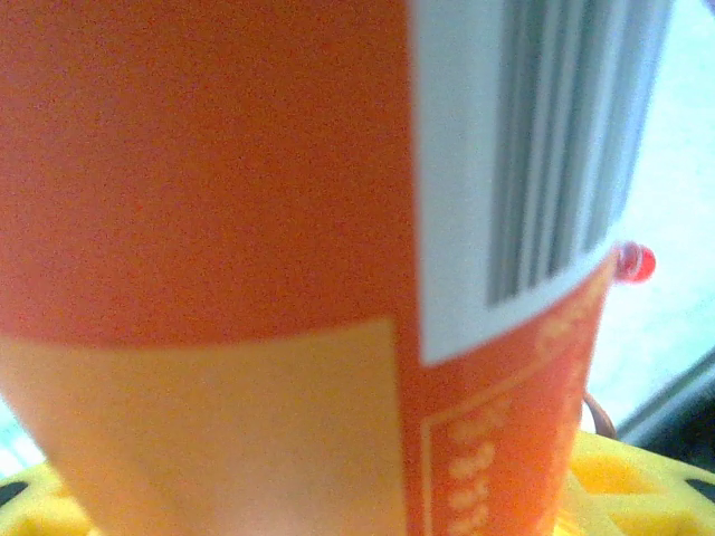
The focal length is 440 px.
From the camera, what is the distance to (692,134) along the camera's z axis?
0.41 meters

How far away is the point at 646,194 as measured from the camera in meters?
0.38

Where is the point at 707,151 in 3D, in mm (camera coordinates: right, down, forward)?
(335, -111, 408)

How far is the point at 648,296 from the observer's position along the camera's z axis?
0.36 metres

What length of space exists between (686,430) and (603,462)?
0.36 metres

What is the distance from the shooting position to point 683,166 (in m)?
0.40

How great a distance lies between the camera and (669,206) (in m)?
0.39

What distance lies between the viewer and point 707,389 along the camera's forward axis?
353mm

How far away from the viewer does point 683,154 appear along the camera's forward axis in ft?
1.31

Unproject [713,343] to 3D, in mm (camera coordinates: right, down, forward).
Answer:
(306, 62, 367)

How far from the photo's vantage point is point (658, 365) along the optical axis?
35.2 centimetres

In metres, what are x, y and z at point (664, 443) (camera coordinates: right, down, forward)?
(0.242, 0.135, 0.335)

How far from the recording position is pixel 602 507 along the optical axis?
0.185ft

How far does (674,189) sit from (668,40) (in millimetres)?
158
